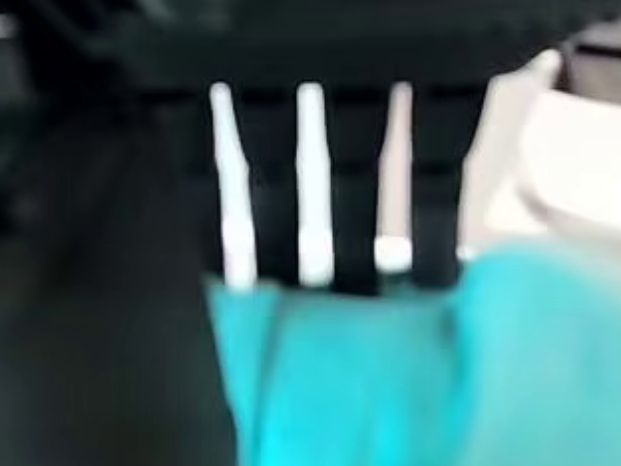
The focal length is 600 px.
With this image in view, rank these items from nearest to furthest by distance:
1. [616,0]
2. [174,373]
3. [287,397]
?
1. [616,0]
2. [174,373]
3. [287,397]

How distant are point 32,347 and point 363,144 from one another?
57 millimetres

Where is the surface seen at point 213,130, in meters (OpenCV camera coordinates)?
(-0.015, -0.016, 0.092)

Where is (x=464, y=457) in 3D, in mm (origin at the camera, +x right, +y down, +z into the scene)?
(27, 40, 107)

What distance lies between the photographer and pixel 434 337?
0.11 metres

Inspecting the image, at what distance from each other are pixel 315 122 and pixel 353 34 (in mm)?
33

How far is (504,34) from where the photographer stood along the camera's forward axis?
0.214ft

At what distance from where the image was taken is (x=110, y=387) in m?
0.07

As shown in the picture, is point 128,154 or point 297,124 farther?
point 297,124

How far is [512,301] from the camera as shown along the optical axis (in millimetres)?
104

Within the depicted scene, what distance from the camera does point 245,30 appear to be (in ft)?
0.23

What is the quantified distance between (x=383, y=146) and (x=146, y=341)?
0.167 feet

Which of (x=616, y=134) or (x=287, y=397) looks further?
(x=616, y=134)

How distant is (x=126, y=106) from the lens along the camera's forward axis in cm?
6.9

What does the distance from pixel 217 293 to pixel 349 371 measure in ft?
0.09

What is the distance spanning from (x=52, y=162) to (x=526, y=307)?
0.08 meters

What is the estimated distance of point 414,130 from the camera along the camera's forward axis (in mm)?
104

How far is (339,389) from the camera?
0.11 m

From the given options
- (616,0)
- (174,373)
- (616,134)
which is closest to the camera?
(616,0)

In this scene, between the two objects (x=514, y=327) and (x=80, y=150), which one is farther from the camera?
(x=514, y=327)

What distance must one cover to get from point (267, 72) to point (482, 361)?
6.0 cm

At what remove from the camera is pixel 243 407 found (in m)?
0.11

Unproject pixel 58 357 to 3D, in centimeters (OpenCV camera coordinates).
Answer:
(-2.8, 1.4, 7.0)
